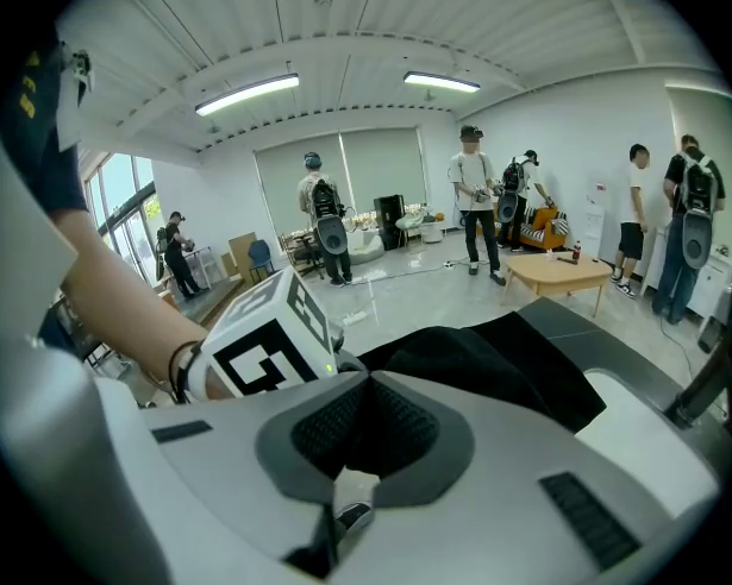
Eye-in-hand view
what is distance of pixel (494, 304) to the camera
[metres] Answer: about 1.480 m
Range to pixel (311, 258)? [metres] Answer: about 3.031 m
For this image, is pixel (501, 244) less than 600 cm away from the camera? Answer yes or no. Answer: yes
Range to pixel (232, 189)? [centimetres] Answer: about 280.5 cm
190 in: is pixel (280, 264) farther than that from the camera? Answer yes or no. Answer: no
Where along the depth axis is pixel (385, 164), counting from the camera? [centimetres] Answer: about 335.3 cm
